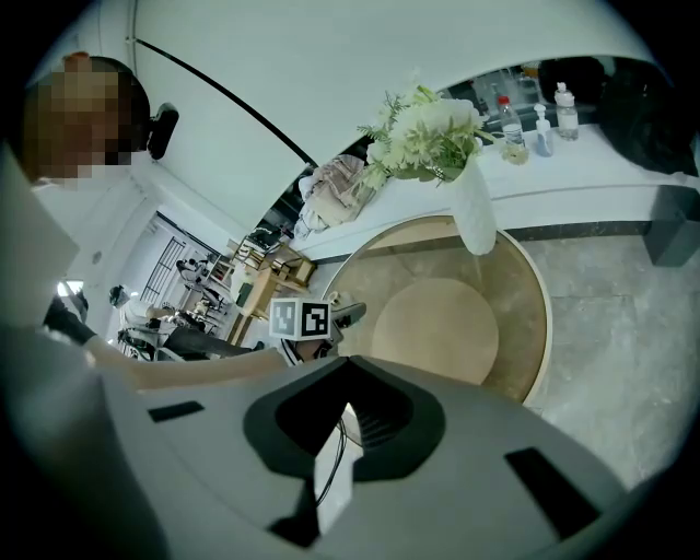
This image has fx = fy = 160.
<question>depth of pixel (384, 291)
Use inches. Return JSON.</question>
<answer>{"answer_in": 28.3}</answer>
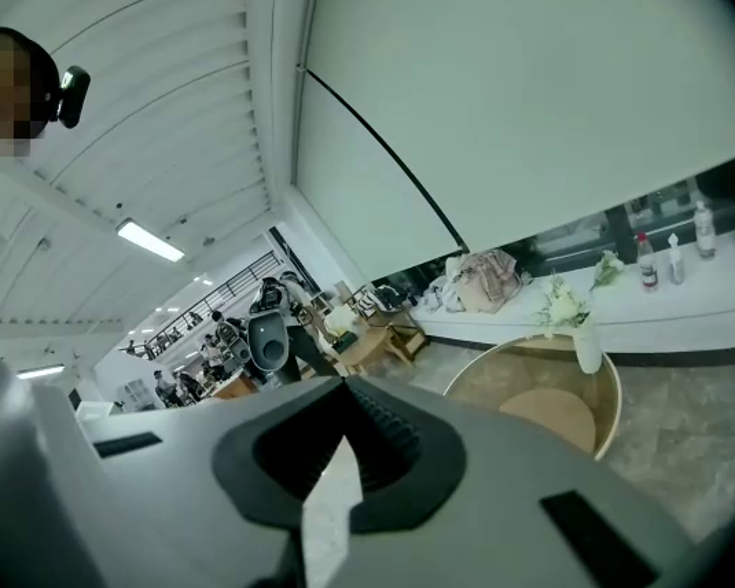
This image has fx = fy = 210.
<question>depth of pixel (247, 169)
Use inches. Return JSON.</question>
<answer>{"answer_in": 87.1}</answer>
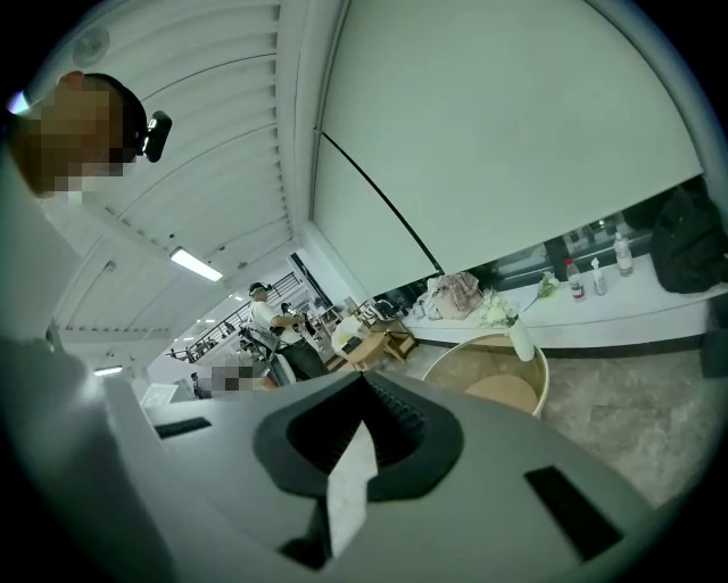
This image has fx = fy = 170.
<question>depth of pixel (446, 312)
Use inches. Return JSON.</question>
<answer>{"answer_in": 52.8}</answer>
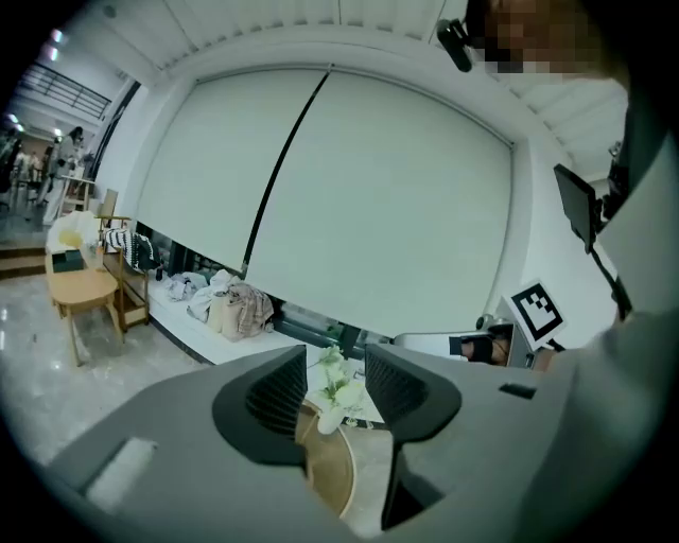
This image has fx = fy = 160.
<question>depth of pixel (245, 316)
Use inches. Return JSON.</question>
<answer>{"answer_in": 33.6}</answer>
